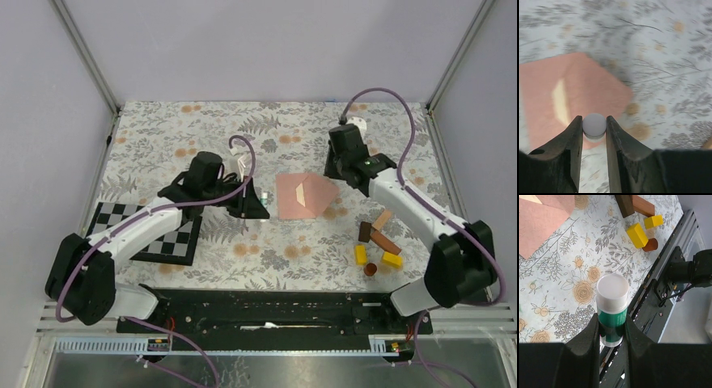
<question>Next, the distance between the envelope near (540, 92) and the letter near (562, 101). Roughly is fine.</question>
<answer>0.04 metres</answer>
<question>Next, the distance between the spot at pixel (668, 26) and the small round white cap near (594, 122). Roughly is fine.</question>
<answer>0.22 metres</answer>
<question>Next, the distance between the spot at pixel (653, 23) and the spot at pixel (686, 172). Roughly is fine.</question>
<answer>0.29 metres</answer>
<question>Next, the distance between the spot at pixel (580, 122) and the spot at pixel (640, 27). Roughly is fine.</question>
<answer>0.22 metres</answer>
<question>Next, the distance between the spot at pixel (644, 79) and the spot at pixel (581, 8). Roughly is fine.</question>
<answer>0.16 metres</answer>
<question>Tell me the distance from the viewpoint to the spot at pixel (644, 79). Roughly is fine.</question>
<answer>0.29 metres</answer>
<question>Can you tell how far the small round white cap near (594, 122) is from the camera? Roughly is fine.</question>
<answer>0.14 metres</answer>
